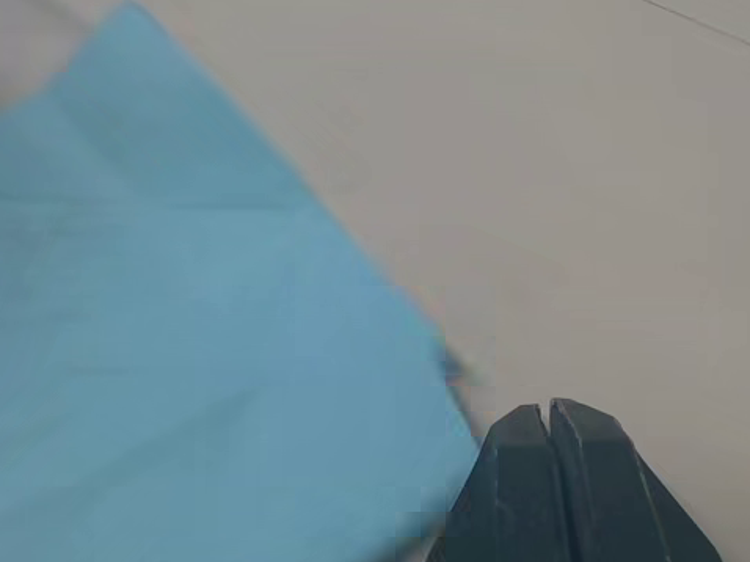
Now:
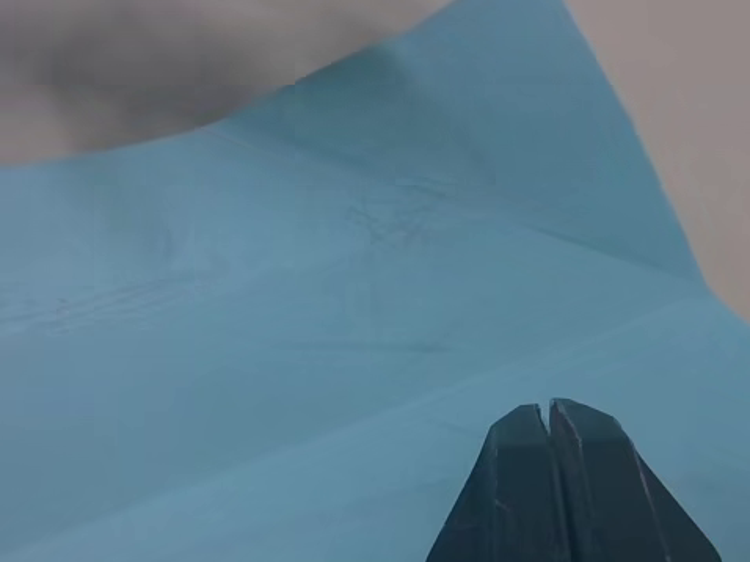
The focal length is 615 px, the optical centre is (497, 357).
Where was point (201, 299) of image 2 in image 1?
out of view
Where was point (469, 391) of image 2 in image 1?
[92, 343]
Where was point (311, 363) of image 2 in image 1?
out of view
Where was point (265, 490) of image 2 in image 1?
out of view
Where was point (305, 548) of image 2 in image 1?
out of view
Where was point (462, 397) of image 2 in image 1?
[84, 350]
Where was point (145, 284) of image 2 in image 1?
out of view
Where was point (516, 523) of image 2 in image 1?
on the gripper
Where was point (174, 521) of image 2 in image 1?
out of view
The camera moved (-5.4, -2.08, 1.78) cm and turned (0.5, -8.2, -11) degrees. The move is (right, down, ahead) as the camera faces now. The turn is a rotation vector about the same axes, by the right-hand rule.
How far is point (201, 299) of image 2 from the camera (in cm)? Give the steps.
Same point in image 1: out of view, so can't triangulate
Estimated depth ~ 11.2 cm
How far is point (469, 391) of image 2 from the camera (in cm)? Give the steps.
Same point in image 1: (92, 343)
Lens distortion: small
Without the rotation = (92, 343) rotated by (-0.5, 8.2, 11) degrees = (216, 286)
Parallax in x = 216 - 469 = -253 px
Pixels from centre = 216 - 497 = -281 px
Depth = (focal length * move right - pixels from centre * move ahead) / parallax = (615 * (-5.4) - (-281) * 1.78) / (-253) = (-3321 - (-500.18)) / (-253) = -2820.82 / (-253) = 11.1 cm
